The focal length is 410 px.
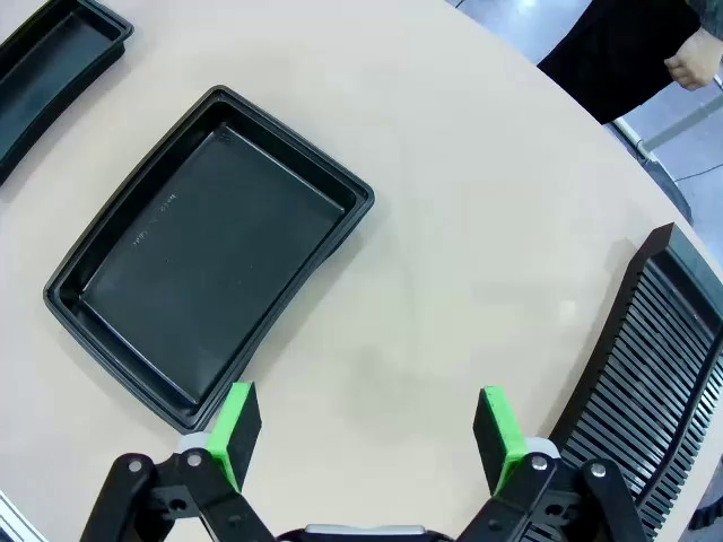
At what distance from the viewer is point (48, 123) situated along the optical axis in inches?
9.53

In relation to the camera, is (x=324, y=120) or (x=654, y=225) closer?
(x=324, y=120)

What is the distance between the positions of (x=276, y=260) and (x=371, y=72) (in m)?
0.172

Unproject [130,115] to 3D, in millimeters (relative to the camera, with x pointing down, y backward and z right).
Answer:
(-130, -262, -181)

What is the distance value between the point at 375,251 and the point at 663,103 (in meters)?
2.157

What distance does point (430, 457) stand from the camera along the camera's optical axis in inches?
10.19

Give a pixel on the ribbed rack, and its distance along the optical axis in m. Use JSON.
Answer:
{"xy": [650, 361], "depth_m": 0.275}

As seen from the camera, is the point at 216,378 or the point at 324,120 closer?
the point at 216,378

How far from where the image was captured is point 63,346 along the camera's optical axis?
9.05 inches

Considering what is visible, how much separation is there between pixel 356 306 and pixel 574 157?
0.240 metres

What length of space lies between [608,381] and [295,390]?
23.4cm

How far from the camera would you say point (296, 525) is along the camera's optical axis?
0.237m

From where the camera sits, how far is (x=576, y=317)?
293 mm

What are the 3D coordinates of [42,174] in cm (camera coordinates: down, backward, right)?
(-8.6, -24.3, -25.5)

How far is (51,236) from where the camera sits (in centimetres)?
23.9

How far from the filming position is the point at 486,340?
0.278 m

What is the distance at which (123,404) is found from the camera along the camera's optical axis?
0.232 meters

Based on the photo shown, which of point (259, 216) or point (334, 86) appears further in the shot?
point (334, 86)
